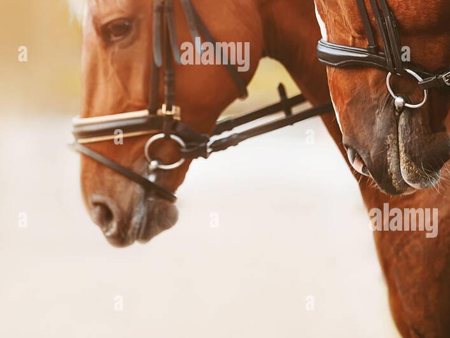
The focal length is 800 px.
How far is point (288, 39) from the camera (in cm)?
136.0
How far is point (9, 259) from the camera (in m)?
1.784
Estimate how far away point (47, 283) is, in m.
1.847
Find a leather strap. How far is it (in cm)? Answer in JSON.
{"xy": [126, 173], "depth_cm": 134.4}
